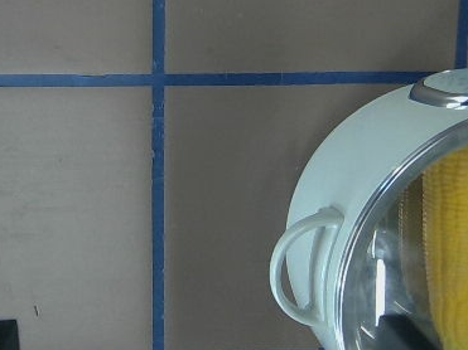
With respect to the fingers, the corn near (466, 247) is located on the right.
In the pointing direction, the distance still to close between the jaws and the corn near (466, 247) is 8.7 in.
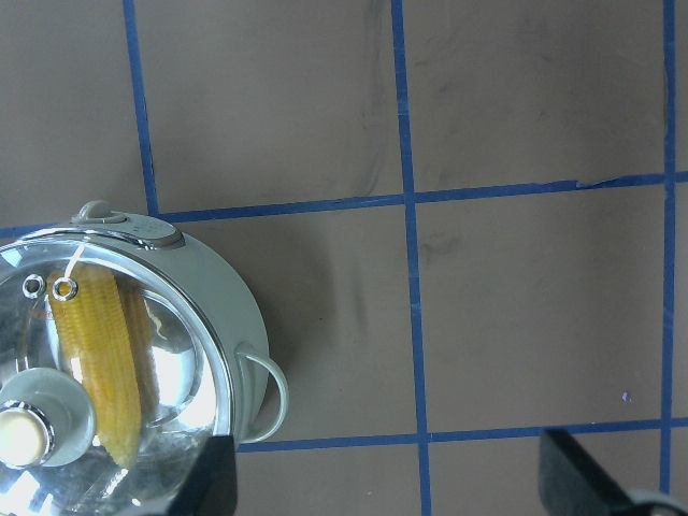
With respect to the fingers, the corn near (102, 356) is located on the left.
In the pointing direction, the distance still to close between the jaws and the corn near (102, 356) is 9.4 in.
